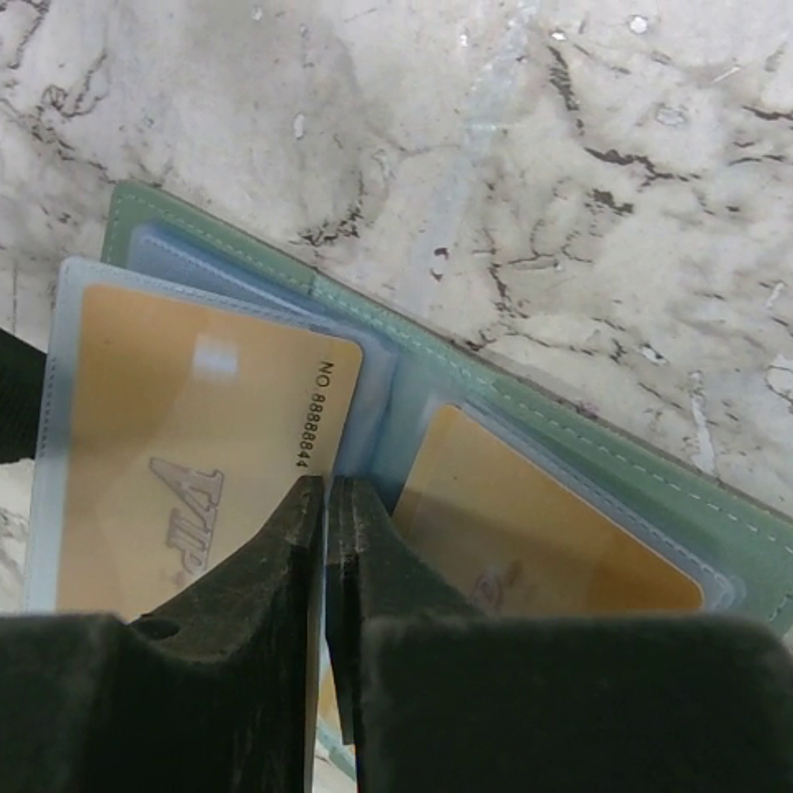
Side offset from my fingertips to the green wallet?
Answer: left by 0.037 meters
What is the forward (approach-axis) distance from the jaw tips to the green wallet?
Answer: ~0.053 meters
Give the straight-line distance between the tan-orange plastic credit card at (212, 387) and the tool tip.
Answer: ~0.032 meters
